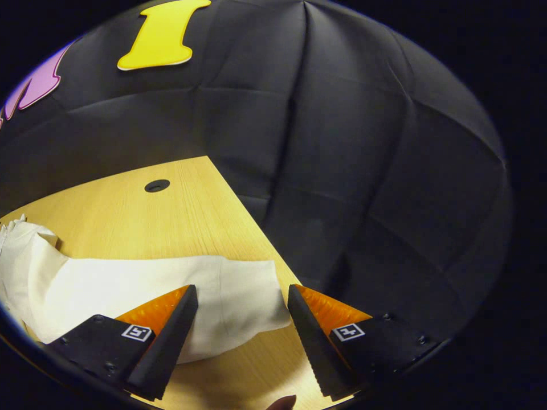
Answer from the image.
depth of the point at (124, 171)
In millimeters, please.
348 millimeters from the camera.

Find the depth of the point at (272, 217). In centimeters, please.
Looks like 58.4 centimeters.

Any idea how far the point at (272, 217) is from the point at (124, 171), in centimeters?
Approximately 46.8 centimeters.

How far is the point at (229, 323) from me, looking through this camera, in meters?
0.119 meters, roughly.

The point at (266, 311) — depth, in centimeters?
It's about 13.6 centimeters away.

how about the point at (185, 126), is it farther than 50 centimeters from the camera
nope

